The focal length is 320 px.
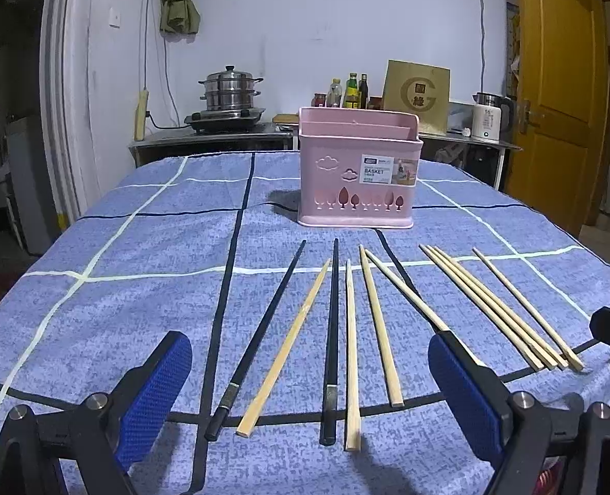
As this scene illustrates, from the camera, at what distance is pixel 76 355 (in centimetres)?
17.8

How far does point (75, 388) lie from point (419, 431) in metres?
0.21

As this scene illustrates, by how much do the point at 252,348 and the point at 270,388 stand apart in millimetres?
37

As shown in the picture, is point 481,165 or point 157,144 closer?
point 157,144

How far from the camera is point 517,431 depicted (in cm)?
5.1

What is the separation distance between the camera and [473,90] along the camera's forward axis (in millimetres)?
1533

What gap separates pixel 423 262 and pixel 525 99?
1.55m

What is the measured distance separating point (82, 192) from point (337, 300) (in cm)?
119.9

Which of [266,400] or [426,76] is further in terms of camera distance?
[426,76]

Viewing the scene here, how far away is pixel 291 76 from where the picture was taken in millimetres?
1553

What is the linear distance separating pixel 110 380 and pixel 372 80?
1787mm

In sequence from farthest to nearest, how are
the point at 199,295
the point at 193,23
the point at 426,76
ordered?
the point at 193,23 > the point at 426,76 > the point at 199,295

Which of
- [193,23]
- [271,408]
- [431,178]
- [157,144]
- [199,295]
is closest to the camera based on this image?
[271,408]

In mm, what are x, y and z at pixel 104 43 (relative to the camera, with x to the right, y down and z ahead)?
(-796, -799, 864)

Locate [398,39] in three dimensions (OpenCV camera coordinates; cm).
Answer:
(51.6, -116.3, 143.1)

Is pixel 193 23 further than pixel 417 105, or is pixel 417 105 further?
pixel 193 23

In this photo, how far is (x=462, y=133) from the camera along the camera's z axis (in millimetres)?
1343

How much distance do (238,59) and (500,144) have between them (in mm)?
1430

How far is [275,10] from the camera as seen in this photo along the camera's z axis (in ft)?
4.50

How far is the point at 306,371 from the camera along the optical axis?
18.8cm

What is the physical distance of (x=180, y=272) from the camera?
0.28m

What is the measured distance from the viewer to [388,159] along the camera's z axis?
34.6 centimetres

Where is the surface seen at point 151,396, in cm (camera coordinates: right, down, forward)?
(-4.4, 4.3, 7.6)
